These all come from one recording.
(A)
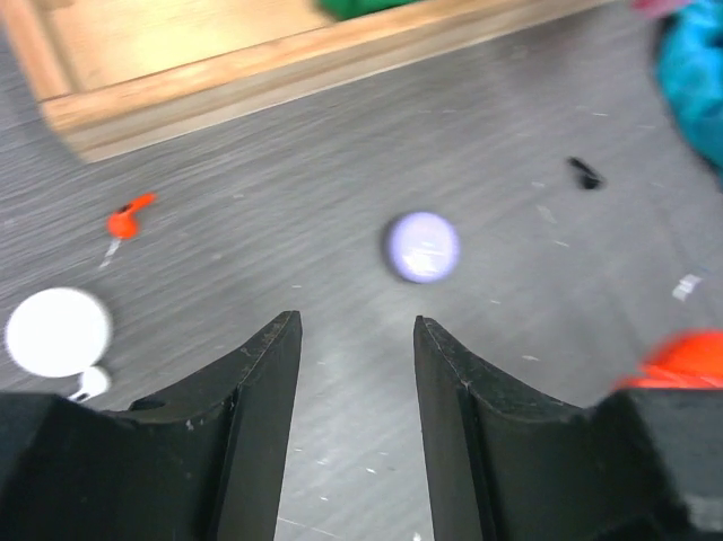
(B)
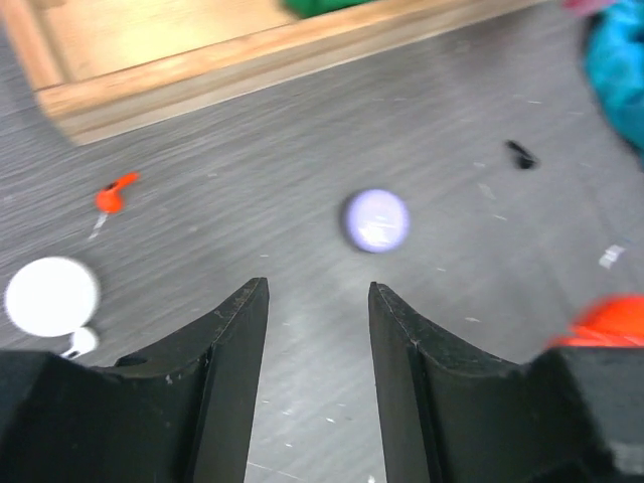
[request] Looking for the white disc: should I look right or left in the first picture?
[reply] left
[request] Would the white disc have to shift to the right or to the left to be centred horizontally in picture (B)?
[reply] right
